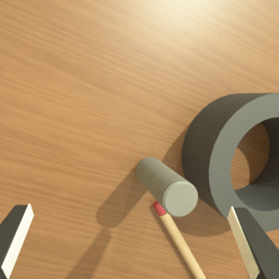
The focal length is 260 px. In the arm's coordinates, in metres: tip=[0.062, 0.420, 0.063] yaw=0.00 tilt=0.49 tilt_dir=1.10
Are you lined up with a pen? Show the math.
Pen: at (179, 241)
Where the gripper would land: (106, 165)
Gap right in the image ~ 0.067 m
Gap up in the image ~ -0.074 m
Image right, in the arm's axes = (cos(yaw), sin(yaw)) = (cos(0.00), sin(0.00)) = (1.000, 0.000)
Image up, in the arm's axes = (-sin(yaw), cos(yaw)) = (0.000, 1.000)
Move = gap right * image right + gap up * image up = 0.067 * (1.000, 0.000) + (-0.074) * (0.000, 1.000) = (0.067, -0.074) m
New position = tip + move = (0.062, 0.420) + (0.067, -0.074) = (0.129, 0.346) m
Length of the move = sqrt(0.067**2 + (-0.074)**2) = 0.100 m
Lined up (within 0.02 m)? 0.100 >= 0.02, so no
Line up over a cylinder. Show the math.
Cylinder: at (167, 187)
Where the gripper would land: (106, 165)
Gap right in the image ~ 0.029 m
Gap up in the image ~ 0.002 m
Image right, in the arm's axes = (cos(yaw), sin(yaw)) = (cos(0.00), sin(0.00)) = (1.000, 0.000)
Image up, in the arm's axes = (-sin(yaw), cos(yaw)) = (0.000, 1.000)
Move = gap right * image right + gap up * image up = 0.029 * (1.000, 0.000) + 0.002 * (0.000, 1.000) = (0.029, 0.002) m
New position = tip + move = (0.062, 0.420) + (0.029, 0.002) = (0.091, 0.422) m
Length of the move = sqrt(0.029**2 + 0.002**2) = 0.029 m
Already lined up (within 0.02 m)? 0.029 >= 0.02, so no
